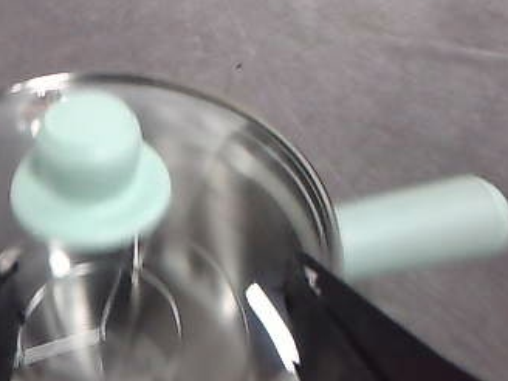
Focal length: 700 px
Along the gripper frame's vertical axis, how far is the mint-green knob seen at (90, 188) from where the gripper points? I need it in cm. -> down: 2.1 cm
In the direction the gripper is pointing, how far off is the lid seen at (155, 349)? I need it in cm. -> approximately 10.3 cm
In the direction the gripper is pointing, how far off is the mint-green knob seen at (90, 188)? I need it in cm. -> approximately 6.9 cm
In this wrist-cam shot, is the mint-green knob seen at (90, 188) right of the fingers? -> no
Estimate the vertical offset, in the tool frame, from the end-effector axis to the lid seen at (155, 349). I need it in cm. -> down: 10.6 cm
